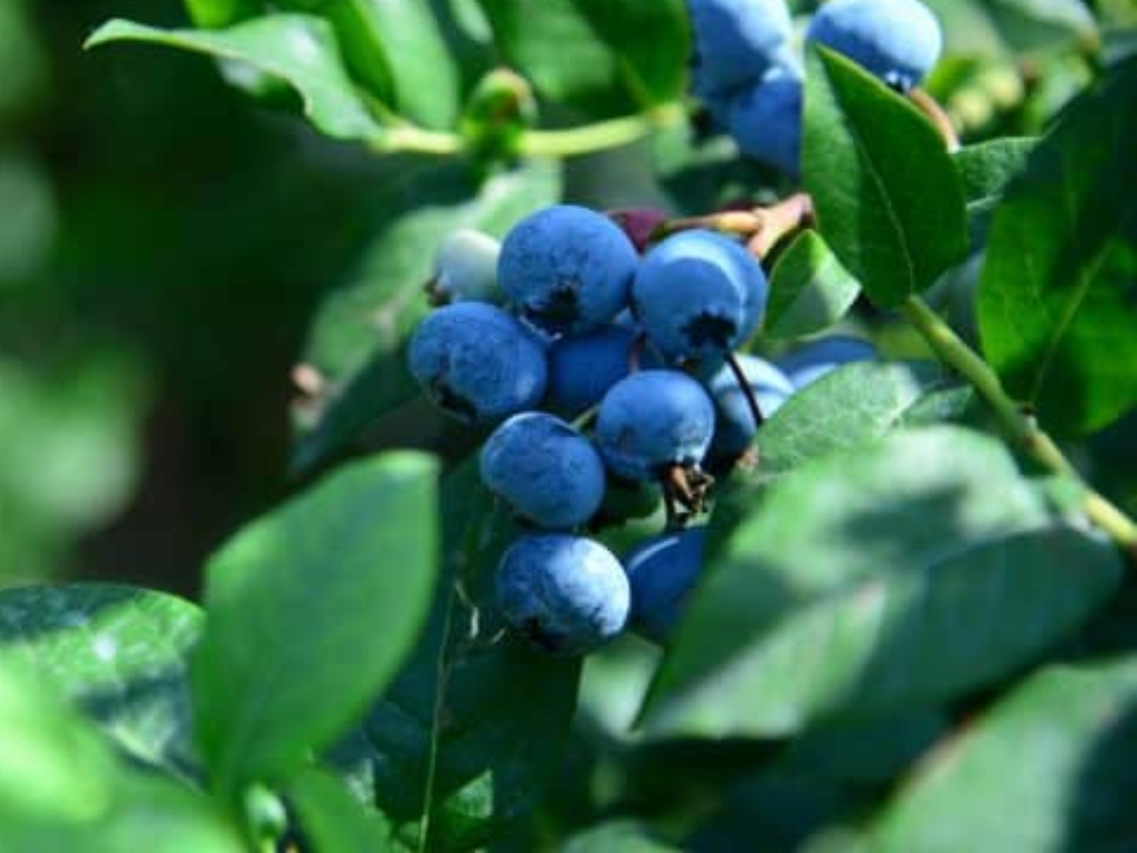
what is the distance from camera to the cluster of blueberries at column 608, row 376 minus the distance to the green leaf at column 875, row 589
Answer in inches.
Roughly 3.1 inches.
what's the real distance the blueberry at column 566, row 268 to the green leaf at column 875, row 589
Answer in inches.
Roughly 3.0 inches.
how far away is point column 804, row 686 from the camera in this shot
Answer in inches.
Roughly 10.8 inches.
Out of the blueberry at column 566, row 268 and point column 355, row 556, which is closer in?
Point column 355, row 556.
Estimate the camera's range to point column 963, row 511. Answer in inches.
Roughly 11.3 inches.
